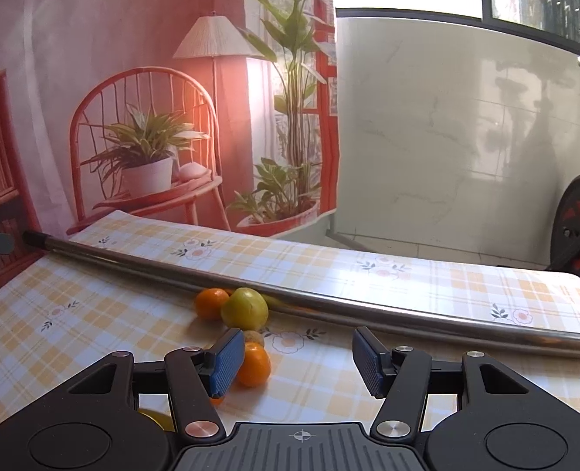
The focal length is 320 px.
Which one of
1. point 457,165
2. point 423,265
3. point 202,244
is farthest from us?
point 457,165

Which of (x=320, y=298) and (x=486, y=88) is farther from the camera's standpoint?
(x=486, y=88)

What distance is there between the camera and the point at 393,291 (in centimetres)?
37.1

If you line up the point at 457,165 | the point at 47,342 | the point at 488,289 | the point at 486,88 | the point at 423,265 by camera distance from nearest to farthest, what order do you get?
1. the point at 47,342
2. the point at 488,289
3. the point at 423,265
4. the point at 486,88
5. the point at 457,165

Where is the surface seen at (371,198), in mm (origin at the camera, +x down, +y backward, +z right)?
(-165, -1378, 353)

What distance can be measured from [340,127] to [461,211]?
0.63 m

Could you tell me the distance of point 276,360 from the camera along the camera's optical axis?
289mm

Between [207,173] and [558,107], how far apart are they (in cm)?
134.5

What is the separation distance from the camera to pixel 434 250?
4.420ft

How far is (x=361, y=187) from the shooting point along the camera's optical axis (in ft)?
4.49

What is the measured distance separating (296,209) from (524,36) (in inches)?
46.54

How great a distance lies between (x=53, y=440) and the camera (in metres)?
0.04

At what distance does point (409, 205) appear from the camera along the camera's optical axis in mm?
1338

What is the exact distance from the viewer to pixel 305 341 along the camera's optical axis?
1.013 feet

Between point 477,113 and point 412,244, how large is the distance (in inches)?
25.51

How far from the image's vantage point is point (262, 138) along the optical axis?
97.6 cm

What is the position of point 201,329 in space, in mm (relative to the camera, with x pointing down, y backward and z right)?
(100, -330, -95)

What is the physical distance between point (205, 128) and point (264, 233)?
415 mm

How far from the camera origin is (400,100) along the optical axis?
1.16 m

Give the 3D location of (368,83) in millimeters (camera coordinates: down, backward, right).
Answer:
(-612, -1171, 306)

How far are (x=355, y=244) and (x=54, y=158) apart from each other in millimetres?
1157

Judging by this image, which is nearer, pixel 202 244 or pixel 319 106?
pixel 202 244

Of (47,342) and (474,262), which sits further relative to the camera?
(474,262)
